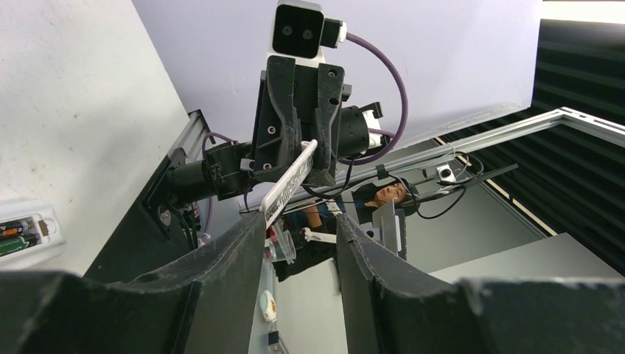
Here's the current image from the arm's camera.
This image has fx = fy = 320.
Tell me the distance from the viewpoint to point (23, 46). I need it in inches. 11.8 inches
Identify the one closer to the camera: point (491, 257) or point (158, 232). point (158, 232)
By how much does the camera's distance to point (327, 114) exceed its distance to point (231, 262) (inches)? 5.5 inches
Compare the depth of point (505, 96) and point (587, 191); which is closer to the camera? point (505, 96)
